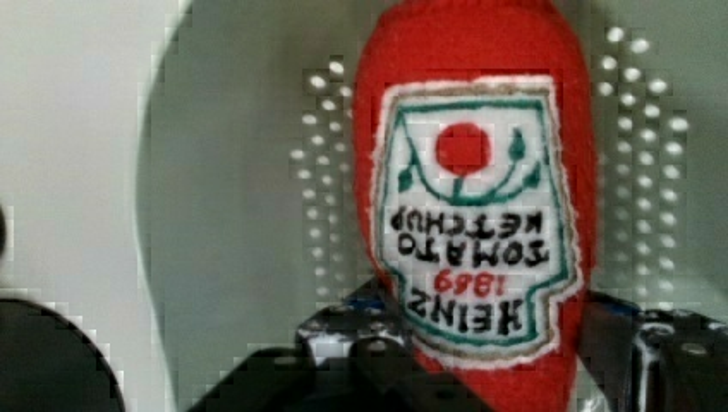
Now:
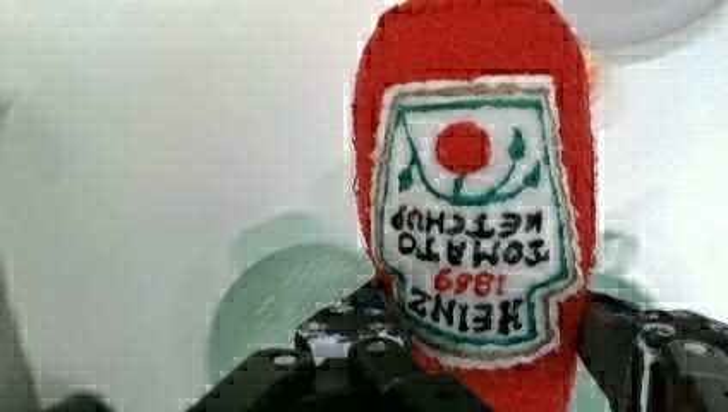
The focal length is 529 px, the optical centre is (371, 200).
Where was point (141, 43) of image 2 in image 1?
out of view
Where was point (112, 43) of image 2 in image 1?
out of view
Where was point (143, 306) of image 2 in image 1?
out of view
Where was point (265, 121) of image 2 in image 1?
out of view
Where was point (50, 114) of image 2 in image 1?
out of view
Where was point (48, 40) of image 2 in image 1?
out of view
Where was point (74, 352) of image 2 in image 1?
out of view
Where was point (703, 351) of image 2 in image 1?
on the gripper
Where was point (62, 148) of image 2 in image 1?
out of view
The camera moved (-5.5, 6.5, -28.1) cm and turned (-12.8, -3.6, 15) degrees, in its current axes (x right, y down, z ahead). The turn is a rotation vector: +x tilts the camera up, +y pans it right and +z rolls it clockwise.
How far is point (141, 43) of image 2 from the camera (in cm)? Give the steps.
Match in image 1: out of view, so can't triangulate
Depth ~ 40.5 cm
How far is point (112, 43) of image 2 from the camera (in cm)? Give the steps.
Match in image 1: out of view, so can't triangulate
Depth ~ 40.2 cm
